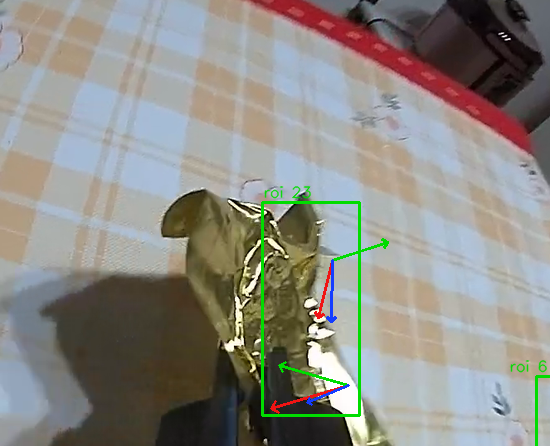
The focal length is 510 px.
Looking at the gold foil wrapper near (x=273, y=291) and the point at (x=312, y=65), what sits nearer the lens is the gold foil wrapper near (x=273, y=291).
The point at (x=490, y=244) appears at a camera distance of 33.6 cm.
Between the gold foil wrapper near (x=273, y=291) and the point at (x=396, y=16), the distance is 140.9 cm.
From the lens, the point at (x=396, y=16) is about 135.5 cm away.
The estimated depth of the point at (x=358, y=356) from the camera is 22.5 cm.
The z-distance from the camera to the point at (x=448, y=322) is 27.1 cm.
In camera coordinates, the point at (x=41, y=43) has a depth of 22.8 cm.
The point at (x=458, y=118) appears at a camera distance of 41.8 cm.
